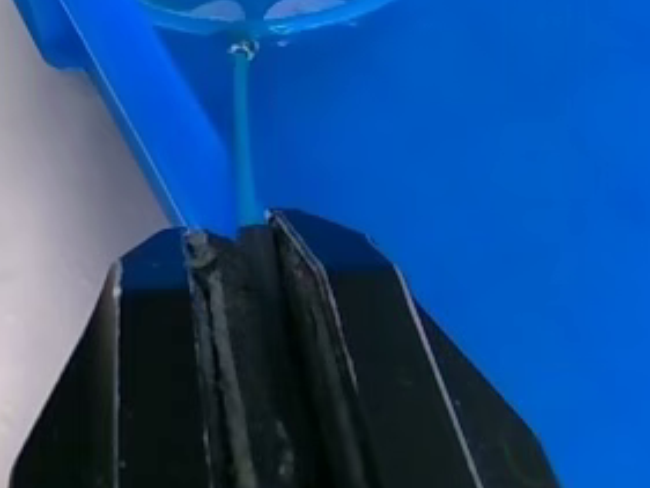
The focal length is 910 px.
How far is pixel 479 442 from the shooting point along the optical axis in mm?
64

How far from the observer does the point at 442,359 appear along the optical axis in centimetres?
6.9

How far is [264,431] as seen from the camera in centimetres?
6.5

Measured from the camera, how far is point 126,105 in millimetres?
115

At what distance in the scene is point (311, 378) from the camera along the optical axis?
0.069 meters

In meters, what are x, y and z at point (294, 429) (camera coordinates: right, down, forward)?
(-0.002, 0.013, 0.067)

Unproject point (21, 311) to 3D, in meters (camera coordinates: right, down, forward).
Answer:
(-0.070, 0.016, 0.202)

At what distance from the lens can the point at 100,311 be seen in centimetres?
7.0

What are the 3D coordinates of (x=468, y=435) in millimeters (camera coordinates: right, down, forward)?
(9, 13, 64)

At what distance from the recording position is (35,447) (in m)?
0.060

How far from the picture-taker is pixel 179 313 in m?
0.069

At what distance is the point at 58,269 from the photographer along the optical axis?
20.7cm
